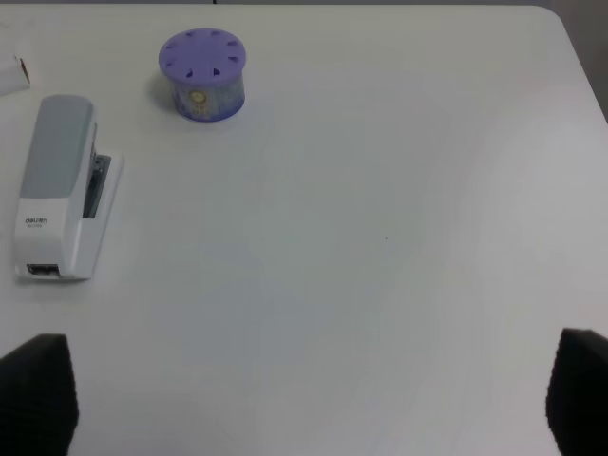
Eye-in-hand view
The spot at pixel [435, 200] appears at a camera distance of 0.489 m.
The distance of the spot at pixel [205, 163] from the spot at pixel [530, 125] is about 0.306 m.
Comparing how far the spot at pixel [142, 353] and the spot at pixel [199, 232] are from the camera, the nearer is the spot at pixel [142, 353].
